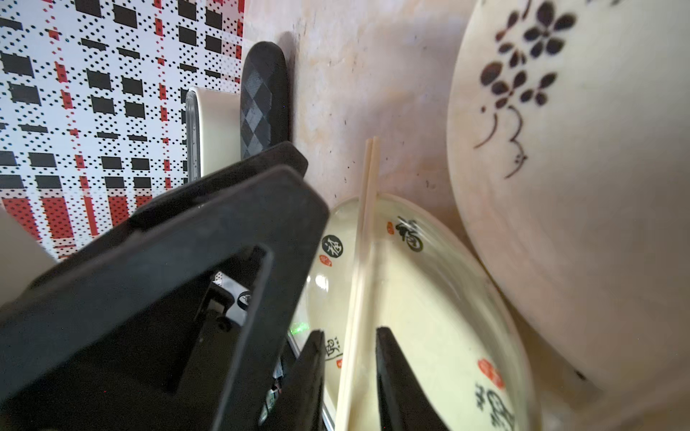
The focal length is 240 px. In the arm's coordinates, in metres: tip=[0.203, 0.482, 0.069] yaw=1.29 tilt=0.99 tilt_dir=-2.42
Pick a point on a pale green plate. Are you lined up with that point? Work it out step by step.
Pale green plate: pixel (429, 299)
Spot straight below the gripper: (420, 319)
Error right in the picture ≈ 0.005 m
Error up in the picture ≈ 0.012 m
Picture right, in the arm's axes = (cos(yaw), sin(yaw)) = (cos(1.29), sin(1.29)) = (0.277, 0.961)
Picture up, in the arm's axes = (-sin(yaw), cos(yaw)) = (-0.961, 0.277)
Move = error right × picture right + error up × picture up = 0.005 × (0.277, 0.961) + 0.012 × (-0.961, 0.277) = (-0.010, 0.008) m
New position = tip + move = (0.203, 0.482) + (-0.010, 0.008) = (0.193, 0.490) m
Distance to move = √((-0.010)² + 0.008²) = 0.013 m
Lined up (within 0.02 m)? 0.013 < 0.02, so yes
